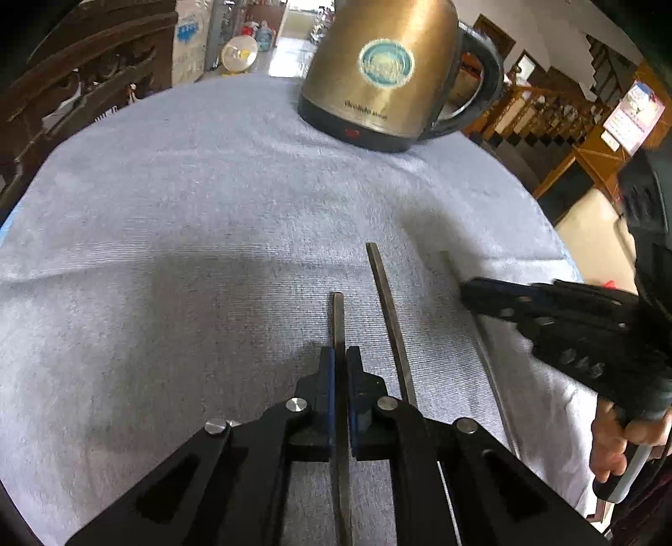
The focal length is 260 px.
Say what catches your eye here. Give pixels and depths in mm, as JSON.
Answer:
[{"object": "grey-blue cloth", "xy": [189, 252], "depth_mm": 137}, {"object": "brass-coloured electric kettle", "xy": [391, 72], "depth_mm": 169}]

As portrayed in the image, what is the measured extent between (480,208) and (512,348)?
6.85 inches

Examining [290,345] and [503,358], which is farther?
[503,358]

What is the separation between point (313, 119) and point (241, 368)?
251 millimetres

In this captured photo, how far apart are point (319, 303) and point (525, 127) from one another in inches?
142.14

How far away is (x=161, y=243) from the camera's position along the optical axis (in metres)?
0.133

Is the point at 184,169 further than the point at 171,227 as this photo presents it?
Yes

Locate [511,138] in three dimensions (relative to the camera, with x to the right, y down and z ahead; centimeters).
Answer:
(215.1, -183.6, 219.3)

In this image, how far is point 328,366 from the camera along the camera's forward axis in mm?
106

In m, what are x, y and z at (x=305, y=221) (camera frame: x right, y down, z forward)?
(-0.021, -0.047, 0.173)

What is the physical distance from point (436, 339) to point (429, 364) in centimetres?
2.0

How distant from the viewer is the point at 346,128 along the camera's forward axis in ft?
0.739

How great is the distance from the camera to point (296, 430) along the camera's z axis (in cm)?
7.2

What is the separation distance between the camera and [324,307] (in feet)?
0.484

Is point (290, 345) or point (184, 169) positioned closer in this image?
point (290, 345)

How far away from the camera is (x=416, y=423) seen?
0.069 meters

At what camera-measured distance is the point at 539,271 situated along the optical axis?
0.847 feet

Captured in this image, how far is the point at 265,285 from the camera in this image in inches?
5.62
